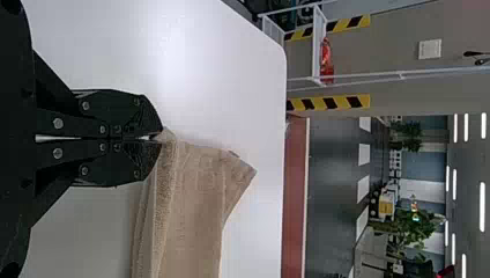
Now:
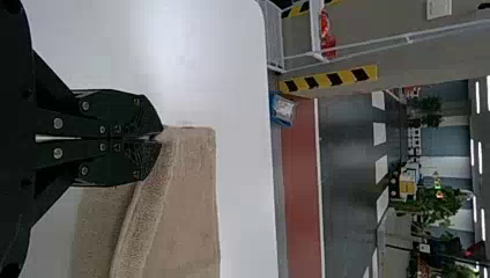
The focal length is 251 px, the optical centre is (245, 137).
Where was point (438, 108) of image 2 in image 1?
[419, 133]
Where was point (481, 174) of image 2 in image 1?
[454, 200]
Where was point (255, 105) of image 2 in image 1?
[274, 141]
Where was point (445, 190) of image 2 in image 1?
[421, 213]
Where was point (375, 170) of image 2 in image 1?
[357, 190]
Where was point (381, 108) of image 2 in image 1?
[367, 129]
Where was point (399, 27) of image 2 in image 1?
[393, 62]
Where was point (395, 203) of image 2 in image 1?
[374, 222]
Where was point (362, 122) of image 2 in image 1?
[349, 142]
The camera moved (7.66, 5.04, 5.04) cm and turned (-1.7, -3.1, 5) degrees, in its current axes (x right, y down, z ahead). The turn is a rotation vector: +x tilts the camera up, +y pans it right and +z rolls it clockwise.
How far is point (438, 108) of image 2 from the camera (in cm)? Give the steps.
Same point in image 1: (419, 133)
Lens distortion: small
Without the rotation = (419, 133) rotated by (1.7, 3.1, -5) degrees = (439, 109)
Parallax in x = 439 - 438 = 1 px, too small to triangulate
Depth: about 1175.3 cm
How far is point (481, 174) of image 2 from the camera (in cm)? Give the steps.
Same point in image 1: (454, 200)
Lens distortion: small
Without the rotation = (454, 200) rotated by (1.7, 3.1, -5) degrees = (481, 175)
Parallax in y = 175 - 174 = 1 px, too small to triangulate
Depth: about 940.9 cm
